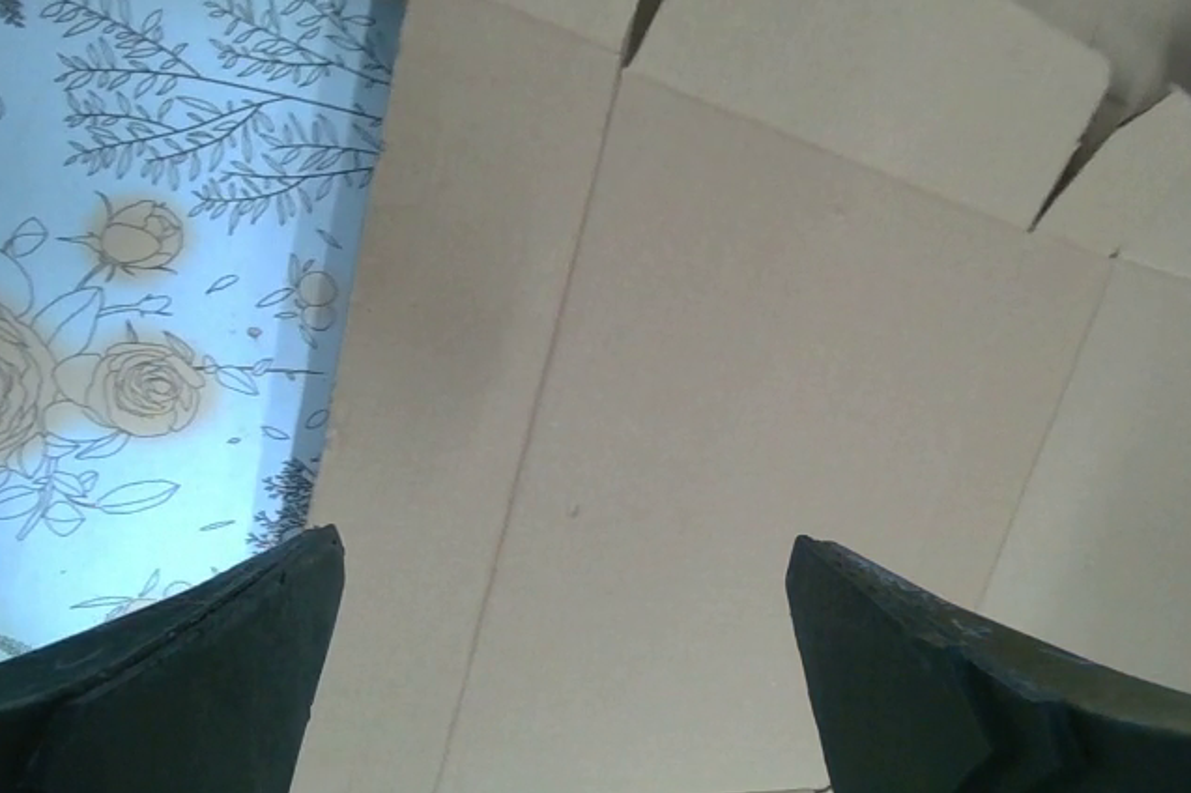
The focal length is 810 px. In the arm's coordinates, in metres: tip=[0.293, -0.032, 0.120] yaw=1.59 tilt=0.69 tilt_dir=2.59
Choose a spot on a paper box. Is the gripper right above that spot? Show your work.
Paper box: pixel (771, 298)
Where the gripper would land: (430, 429)
Error right in the image: about 0.116 m
Error up in the image: about 0.034 m
Image right, in the arm's axes = (cos(yaw), sin(yaw)) = (cos(1.59), sin(1.59)) = (-0.019, 1.000)
Image up, in the arm's axes = (-sin(yaw), cos(yaw)) = (-1.000, -0.019)
Move = error right * image right + error up * image up = 0.116 * (-0.019, 1.000) + 0.034 * (-1.000, -0.019) = (-0.036, 0.115) m
Target = tip + move = (0.293, -0.032) + (-0.036, 0.115) = (0.257, 0.083) m
Distance to move = sqrt((-0.036)^2 + 0.115^2) = 0.121 m
Lined up (within 0.02 m)? 0.121 >= 0.02, so no
